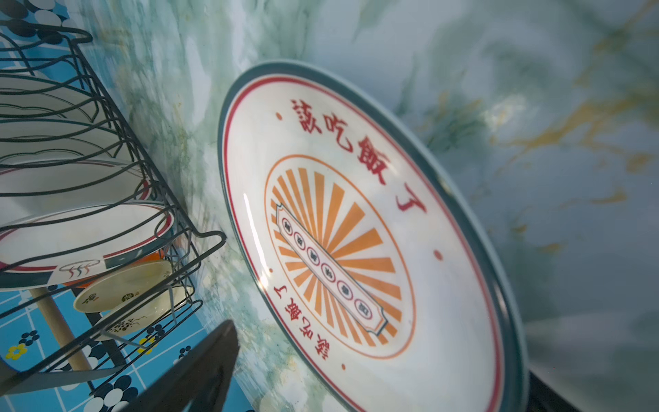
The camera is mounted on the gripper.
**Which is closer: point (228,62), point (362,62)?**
point (362,62)

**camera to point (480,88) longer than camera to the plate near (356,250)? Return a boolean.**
false

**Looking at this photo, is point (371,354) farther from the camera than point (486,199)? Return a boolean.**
true

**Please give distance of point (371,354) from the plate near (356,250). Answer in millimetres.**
62 mm

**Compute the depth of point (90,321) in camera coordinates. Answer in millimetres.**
431 mm

